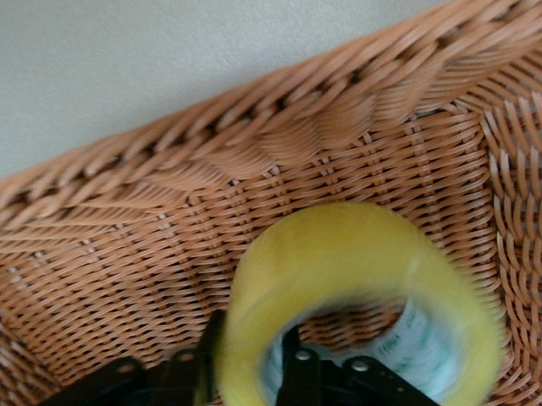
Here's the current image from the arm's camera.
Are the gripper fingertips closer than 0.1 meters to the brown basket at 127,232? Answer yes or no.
Yes.

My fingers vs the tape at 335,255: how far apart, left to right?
Right: 0.034 meters.

